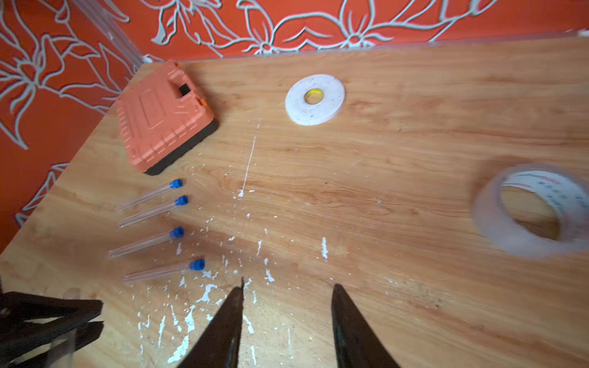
Please state the horizontal and vertical adjustment that aligns the gripper's axis with the white tape roll at (307, 114). (Unit: inches)

right by 1.4; up by 0.5

7 inches forward along the gripper axis — would that still leave it short of the test tube at (181, 201)? Write 1 for yes and 0 for no.

1

fingertips to the blue stopper at (197, 265) under 30 inches? Write 1 for yes and 0 for no.

1

Is the white tape roll at (307, 114) still farther away than 30 inches along the line the tool tip is pointing? Write 1 for yes and 0 for no.

0

Should you shift left or right to be lined up with the test tube at (181, 201)?

left

